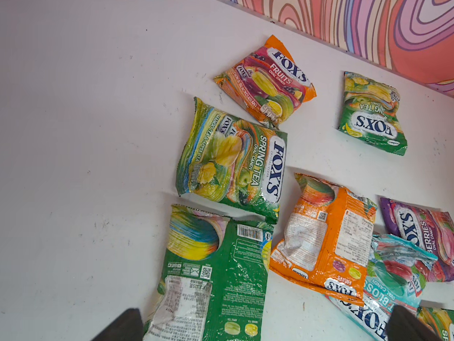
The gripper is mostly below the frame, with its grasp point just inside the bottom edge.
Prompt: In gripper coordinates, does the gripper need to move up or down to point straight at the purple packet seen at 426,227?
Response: Down

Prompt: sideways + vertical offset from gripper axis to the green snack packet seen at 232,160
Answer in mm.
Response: Left: 33 mm, down: 33 mm

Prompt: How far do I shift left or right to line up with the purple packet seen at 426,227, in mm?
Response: Right: 282 mm

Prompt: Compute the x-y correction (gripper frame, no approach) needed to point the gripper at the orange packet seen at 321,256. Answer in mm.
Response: Right: 81 mm, down: 135 mm

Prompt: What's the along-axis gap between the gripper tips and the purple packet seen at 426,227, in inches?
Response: 11 in

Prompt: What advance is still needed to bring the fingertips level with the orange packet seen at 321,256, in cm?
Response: 18 cm

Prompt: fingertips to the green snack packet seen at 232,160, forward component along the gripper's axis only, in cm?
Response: 24 cm

